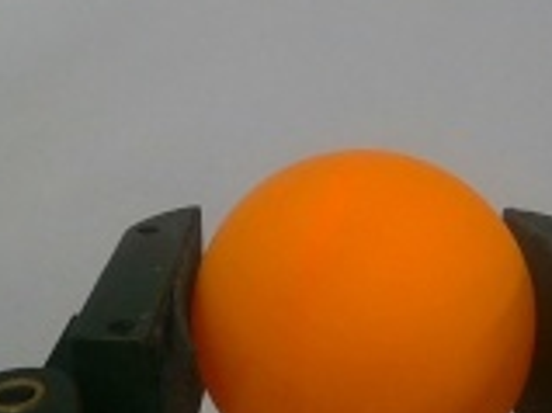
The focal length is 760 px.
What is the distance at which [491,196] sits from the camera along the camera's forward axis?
0.21 meters

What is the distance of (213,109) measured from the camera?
21.6cm

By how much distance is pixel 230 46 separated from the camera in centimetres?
22.8

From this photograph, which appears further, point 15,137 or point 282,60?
point 282,60

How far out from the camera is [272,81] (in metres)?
0.22

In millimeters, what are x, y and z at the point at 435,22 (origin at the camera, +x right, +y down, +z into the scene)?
(50, -58, 243)

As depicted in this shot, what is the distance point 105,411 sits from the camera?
0.241 ft

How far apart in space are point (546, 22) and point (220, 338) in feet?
0.67

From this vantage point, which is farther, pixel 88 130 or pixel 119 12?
pixel 119 12

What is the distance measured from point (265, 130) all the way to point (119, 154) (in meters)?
0.04

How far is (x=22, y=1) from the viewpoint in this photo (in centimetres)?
22.6

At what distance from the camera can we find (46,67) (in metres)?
0.22

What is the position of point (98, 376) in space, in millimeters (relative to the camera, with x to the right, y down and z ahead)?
(-17, 17, 73)

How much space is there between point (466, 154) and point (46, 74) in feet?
0.40

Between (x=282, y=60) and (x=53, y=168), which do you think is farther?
(x=282, y=60)

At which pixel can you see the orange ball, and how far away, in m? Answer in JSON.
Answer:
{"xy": [366, 317], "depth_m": 0.076}

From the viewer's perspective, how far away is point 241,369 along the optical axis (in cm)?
8.1
